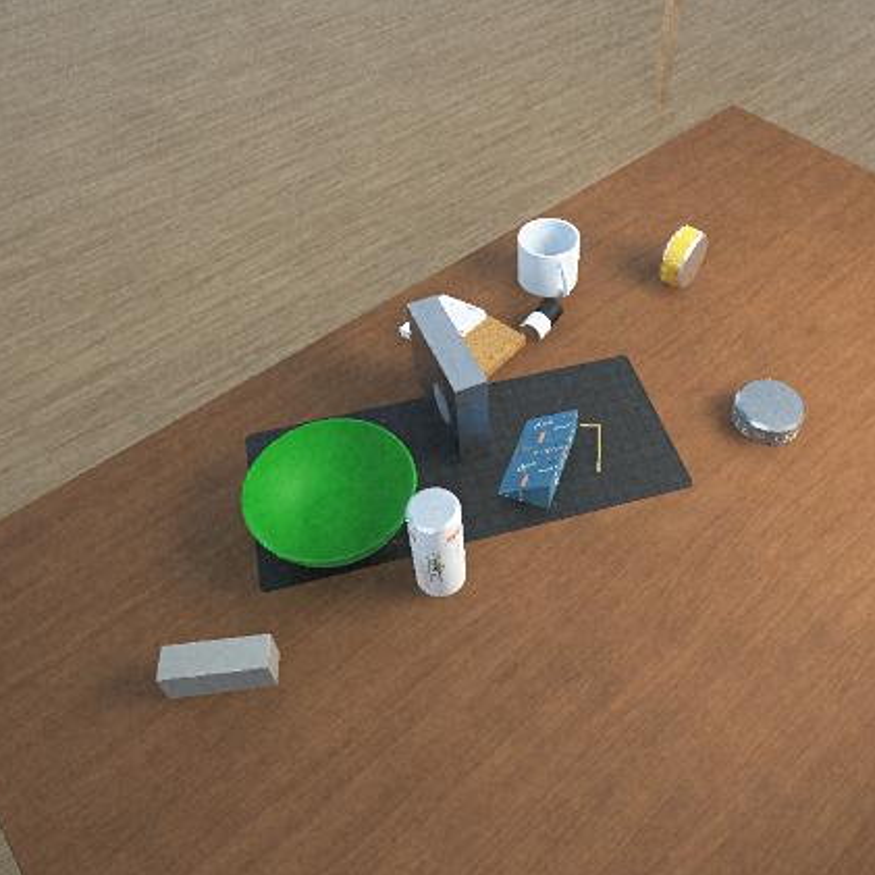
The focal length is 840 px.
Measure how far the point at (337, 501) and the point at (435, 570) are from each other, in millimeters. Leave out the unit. 181
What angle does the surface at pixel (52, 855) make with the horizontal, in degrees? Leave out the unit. 0
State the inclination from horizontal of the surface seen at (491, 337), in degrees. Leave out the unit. 0
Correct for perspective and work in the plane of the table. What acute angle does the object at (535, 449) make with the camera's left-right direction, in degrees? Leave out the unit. 68
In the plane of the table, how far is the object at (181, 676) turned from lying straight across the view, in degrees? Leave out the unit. 4
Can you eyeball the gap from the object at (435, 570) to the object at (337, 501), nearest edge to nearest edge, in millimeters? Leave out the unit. 21
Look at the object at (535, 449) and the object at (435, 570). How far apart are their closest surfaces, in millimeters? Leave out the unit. 96
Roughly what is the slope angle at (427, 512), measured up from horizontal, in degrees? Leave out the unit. 0
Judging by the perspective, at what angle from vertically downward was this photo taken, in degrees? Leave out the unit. 38
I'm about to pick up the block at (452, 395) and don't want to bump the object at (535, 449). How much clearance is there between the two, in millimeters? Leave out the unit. 27
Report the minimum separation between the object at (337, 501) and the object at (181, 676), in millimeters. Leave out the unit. 73
